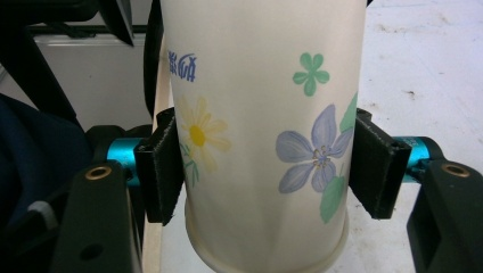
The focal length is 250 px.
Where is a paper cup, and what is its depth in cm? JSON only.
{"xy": [263, 55], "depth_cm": 6.0}
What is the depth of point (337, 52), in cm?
6.4
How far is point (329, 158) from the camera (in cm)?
7.6
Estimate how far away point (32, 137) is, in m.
0.266
